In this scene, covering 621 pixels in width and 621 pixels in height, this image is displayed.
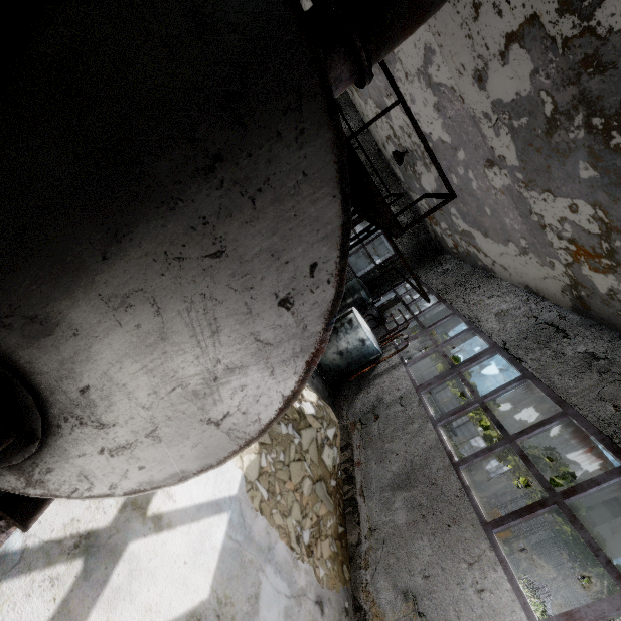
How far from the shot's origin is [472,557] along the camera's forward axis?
16.9 ft

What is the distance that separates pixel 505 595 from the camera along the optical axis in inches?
180

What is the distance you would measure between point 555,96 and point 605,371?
199 inches

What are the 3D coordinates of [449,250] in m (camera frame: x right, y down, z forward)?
(6.42, -2.80, 14.90)

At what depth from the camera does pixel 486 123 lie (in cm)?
647

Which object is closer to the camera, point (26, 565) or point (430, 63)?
point (26, 565)

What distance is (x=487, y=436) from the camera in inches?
1733

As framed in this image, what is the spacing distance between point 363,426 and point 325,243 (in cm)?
855

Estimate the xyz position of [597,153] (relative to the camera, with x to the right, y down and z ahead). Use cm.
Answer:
(407, -223, 455)

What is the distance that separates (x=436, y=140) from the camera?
907 cm

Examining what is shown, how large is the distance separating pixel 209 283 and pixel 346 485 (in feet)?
25.3

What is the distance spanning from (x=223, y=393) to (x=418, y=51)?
8.69m

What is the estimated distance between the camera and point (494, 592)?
4657 millimetres

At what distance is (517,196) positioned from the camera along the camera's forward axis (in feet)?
23.2

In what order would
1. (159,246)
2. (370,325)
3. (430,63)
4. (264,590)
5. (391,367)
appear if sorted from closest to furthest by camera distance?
(159,246), (264,590), (430,63), (391,367), (370,325)

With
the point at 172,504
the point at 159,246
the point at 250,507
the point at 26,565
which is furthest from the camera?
the point at 250,507

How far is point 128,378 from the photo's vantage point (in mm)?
1878

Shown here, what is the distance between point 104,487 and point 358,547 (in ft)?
19.6

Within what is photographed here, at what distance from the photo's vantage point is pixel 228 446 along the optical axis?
6.66ft

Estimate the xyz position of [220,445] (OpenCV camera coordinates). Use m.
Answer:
(-0.56, 0.85, 2.03)

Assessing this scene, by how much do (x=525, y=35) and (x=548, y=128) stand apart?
138 centimetres

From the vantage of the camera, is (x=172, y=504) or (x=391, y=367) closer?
(x=172, y=504)

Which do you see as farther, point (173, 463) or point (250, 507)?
point (250, 507)
